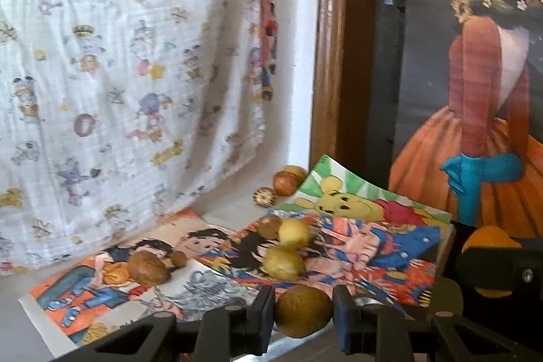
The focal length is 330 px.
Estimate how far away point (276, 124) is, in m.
0.836
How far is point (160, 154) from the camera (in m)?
0.517
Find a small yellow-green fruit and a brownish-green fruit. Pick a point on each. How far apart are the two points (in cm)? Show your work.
Small yellow-green fruit: pixel (294, 232), depth ≈ 56.6 cm
Brownish-green fruit: pixel (284, 263), depth ≈ 46.7 cm
Gap in the image plane ≈ 4.2 cm
Depth gap = 56.6 − 46.7 = 9.9 cm
Total distance = √(gap in the image plane² + depth gap²) = √(4.2² + 9.9²) = 10.8 cm
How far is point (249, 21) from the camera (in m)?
0.605
